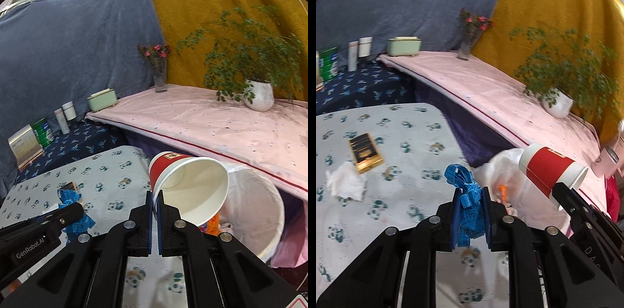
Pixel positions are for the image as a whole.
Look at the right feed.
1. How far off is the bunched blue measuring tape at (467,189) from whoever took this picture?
10.9 cm
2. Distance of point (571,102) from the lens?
57.1 cm
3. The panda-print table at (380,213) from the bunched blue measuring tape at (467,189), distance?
17.3 cm
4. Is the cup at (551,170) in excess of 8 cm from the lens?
yes
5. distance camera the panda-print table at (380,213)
18.6 cm
